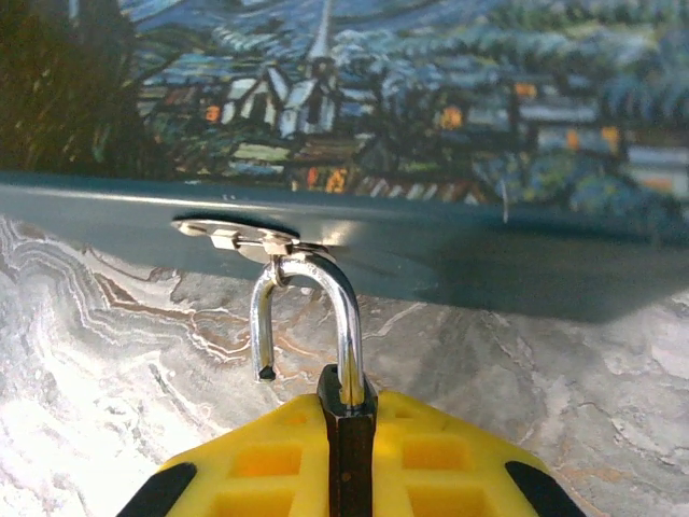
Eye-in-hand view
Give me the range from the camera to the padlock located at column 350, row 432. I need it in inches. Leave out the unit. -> 3.1
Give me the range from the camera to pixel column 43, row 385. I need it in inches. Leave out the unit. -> 5.7
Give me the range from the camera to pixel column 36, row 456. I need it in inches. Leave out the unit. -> 5.4
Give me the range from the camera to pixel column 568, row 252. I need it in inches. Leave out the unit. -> 2.5
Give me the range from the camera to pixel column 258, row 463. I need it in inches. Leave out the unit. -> 2.9
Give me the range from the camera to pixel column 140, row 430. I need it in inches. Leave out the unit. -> 5.2
